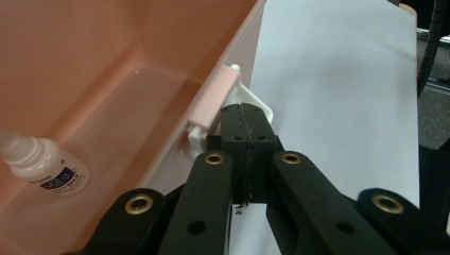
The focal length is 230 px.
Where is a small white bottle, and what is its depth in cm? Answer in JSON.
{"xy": [45, 168], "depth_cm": 15.4}
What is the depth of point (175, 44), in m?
0.230
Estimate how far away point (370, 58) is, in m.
0.290
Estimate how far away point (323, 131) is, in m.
0.232
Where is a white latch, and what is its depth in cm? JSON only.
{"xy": [214, 104], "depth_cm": 8.2}
